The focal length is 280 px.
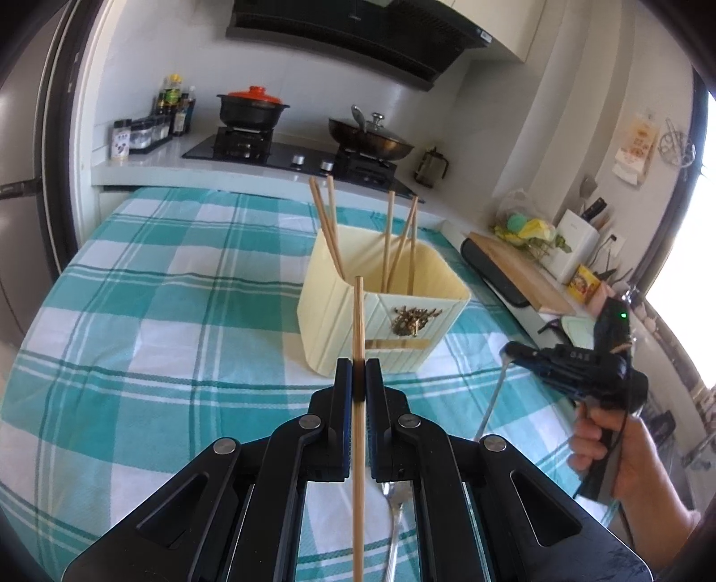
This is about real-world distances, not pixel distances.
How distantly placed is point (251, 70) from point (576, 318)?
1383 mm

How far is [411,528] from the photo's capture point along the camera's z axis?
0.18 metres

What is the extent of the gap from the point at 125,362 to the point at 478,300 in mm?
632

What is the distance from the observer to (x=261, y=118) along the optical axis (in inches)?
26.88

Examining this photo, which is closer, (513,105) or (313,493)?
(313,493)

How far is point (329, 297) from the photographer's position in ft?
0.82

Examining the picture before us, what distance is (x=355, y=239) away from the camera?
33.2cm

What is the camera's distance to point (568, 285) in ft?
2.66

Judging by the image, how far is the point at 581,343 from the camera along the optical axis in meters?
0.43

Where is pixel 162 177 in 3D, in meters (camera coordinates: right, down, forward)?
(-0.457, -0.282, 0.491)

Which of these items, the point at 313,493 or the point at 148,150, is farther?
the point at 148,150

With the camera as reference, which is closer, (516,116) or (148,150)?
(148,150)

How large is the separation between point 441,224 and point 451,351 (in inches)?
20.44

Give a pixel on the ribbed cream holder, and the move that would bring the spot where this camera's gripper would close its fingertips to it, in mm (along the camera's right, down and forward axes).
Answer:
[385, 314], offset (27, -19, 118)

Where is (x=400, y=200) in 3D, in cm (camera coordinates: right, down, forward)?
(13.1, -28.2, 77.6)

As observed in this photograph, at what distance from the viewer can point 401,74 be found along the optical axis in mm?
857

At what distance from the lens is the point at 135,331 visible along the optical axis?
24.0 cm

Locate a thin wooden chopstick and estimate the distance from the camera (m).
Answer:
(358, 323), 0.150 m

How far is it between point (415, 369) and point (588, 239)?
34.34 inches
